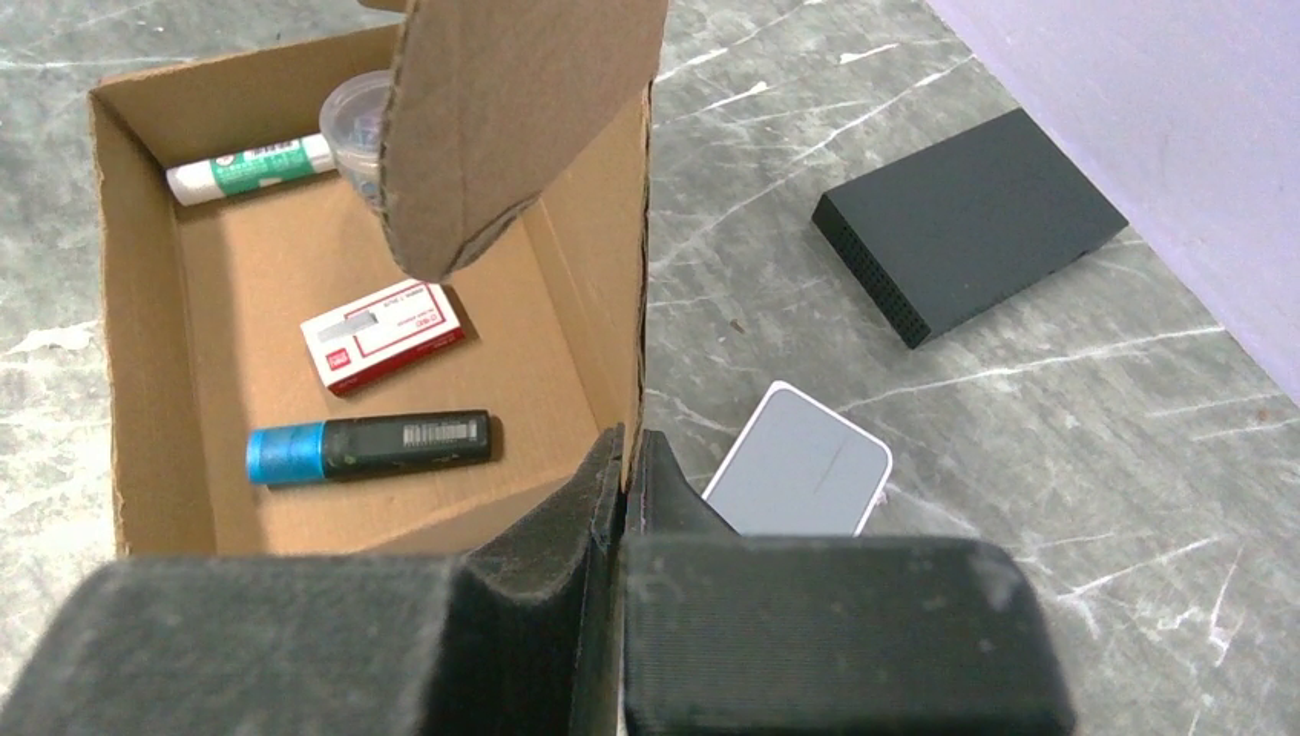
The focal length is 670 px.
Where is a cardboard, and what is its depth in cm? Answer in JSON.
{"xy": [232, 267], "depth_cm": 34.6}
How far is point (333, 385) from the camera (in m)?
0.312
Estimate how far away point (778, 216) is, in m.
0.397
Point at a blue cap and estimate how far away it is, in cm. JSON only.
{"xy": [282, 459], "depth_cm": 29.1}
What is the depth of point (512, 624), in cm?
4.3
